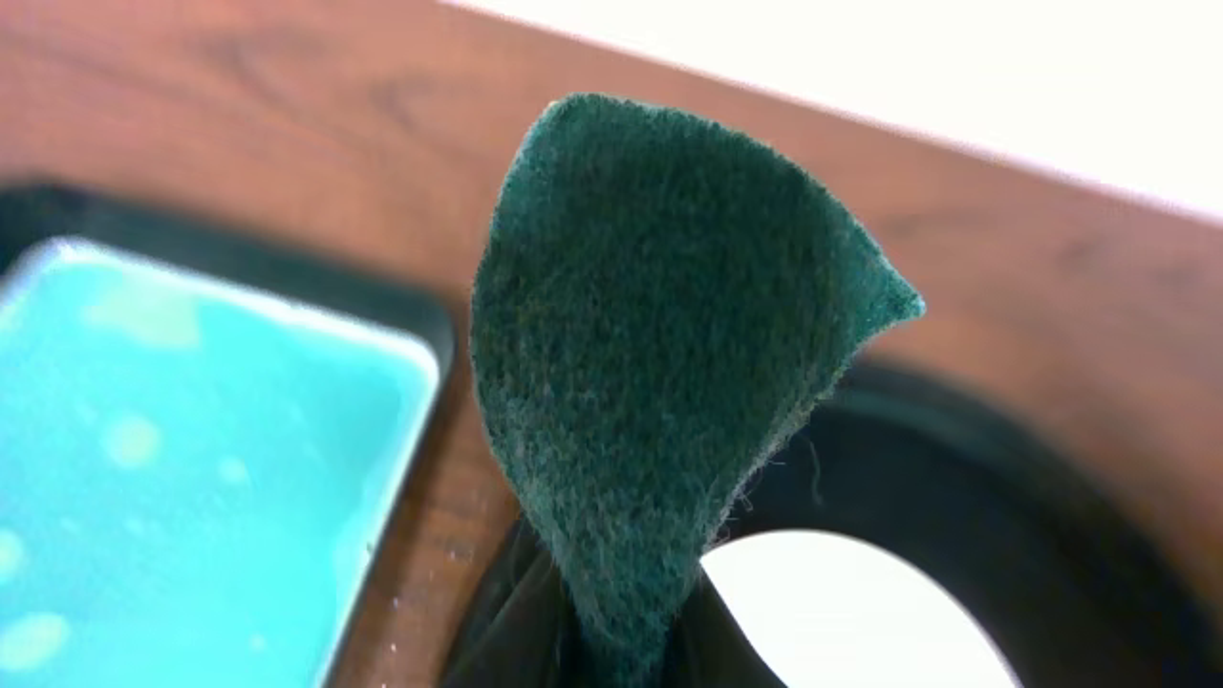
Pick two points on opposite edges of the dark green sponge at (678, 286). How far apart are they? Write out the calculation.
True size ≈ 5.8 cm
Edge pixels: (522, 502), (774, 154)
Size in pixels = sqrt((774 - 522)^2 + (502 - 154)^2) = 430 px
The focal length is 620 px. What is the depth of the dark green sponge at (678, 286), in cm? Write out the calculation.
Depth = focal length * true size / size in pixels = 620 * 5.8 / 430 = 8.4 cm
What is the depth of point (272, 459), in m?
0.236
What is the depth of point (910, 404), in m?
0.305
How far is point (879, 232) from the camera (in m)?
0.369
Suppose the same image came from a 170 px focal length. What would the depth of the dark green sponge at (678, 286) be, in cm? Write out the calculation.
Depth = focal length * true size / size in pixels = 170 * 5.8 / 430 = 2.3 cm
